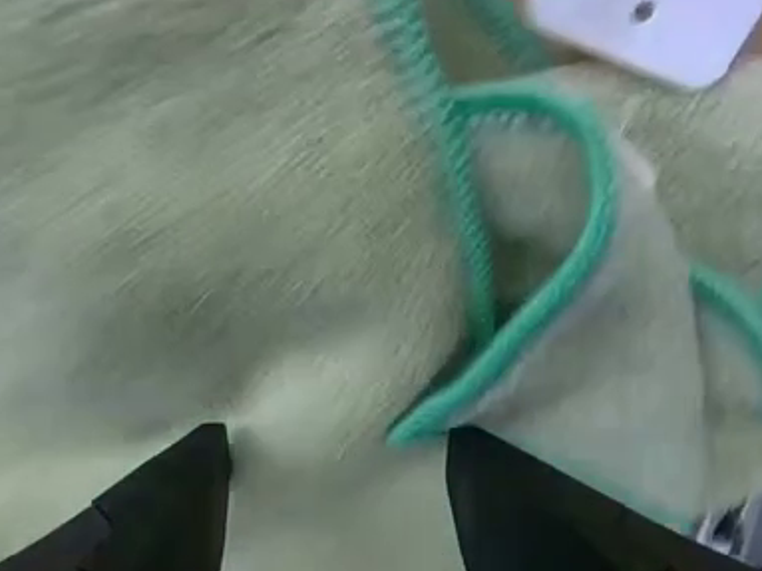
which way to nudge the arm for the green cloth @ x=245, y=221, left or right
Left.

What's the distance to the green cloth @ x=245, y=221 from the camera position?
About 98 millimeters.

